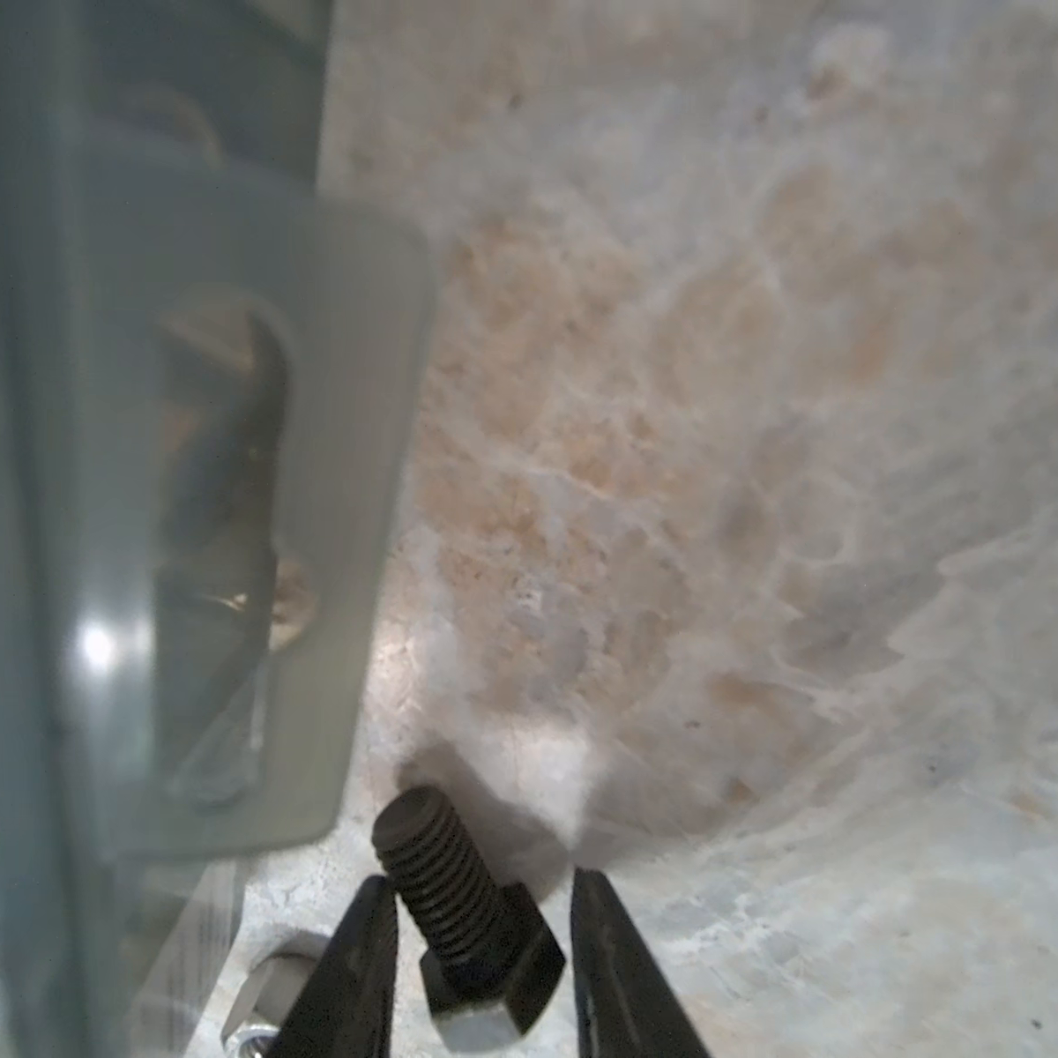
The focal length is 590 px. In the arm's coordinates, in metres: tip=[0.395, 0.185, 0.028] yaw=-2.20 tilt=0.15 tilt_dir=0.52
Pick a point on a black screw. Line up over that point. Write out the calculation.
Black screw: pixel (427, 850)
Spot straight below the gripper: (474, 910)
Offset right in the picture ≈ -0.007 m
Offset up in the picture ≈ 0.012 m
Picture right, in the arm's axes = (cos(yaw), sin(yaw)) = (cos(-2.20), sin(-2.20)) = (-0.589, -0.808)
Picture up, in the arm's axes = (-sin(yaw), cos(yaw)) = (0.808, -0.589)
Move = offset right × picture right + offset up × picture up = -0.007 × (-0.589, -0.808) + 0.012 × (0.808, -0.589) = (0.014, -0.001) m
Goal = tip + move = (0.395, 0.185) + (0.014, -0.001) = (0.409, 0.184) m
Length of the move = √(0.014² + (-0.001)²) = 0.014 m
Lined up to begin with (within 0.02 m)? 0.014 < 0.02, so yes
